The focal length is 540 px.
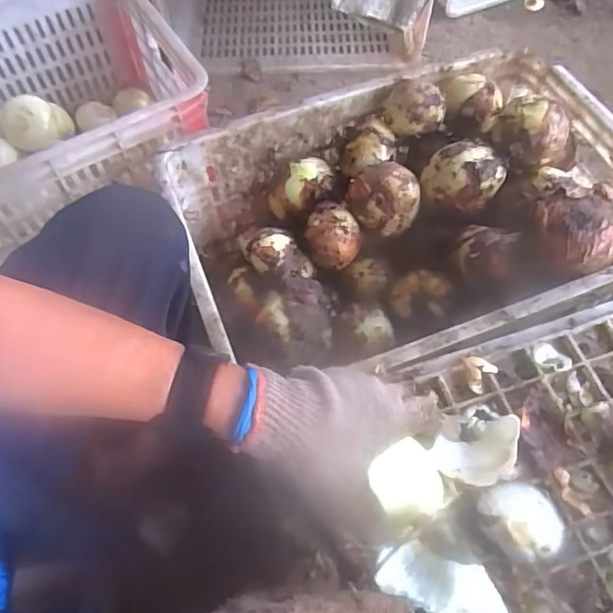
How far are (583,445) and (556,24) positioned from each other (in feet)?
3.477

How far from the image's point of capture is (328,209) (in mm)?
636

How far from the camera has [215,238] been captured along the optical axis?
770 millimetres

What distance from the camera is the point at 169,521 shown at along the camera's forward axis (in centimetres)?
64.5

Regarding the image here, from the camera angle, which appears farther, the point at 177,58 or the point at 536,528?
the point at 177,58

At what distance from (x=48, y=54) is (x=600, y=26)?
109.7cm

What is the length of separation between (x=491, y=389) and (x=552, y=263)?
166mm

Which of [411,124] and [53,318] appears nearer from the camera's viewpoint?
[53,318]

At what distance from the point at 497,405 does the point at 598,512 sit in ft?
0.351

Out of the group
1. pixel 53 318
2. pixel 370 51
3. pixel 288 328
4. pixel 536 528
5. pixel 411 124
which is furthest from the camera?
pixel 370 51

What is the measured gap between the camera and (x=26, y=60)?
2.764 feet

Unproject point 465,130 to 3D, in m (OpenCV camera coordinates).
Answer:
(0.205, -0.227, 0.695)

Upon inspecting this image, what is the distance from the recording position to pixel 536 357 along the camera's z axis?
488mm

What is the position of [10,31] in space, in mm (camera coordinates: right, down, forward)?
(-442, -411, 805)

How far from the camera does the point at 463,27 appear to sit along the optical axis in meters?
1.166

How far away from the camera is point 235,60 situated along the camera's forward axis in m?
1.098

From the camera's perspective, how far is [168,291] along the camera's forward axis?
45.2 centimetres

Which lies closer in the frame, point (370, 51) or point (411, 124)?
point (411, 124)

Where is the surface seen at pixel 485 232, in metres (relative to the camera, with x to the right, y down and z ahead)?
(0.196, -0.081, 0.591)

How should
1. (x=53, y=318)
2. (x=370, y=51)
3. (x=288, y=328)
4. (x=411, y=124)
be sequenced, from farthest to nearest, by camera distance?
1. (x=370, y=51)
2. (x=411, y=124)
3. (x=288, y=328)
4. (x=53, y=318)

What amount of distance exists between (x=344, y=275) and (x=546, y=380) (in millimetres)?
272

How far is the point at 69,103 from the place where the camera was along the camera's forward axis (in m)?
0.918

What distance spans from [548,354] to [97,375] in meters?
0.386
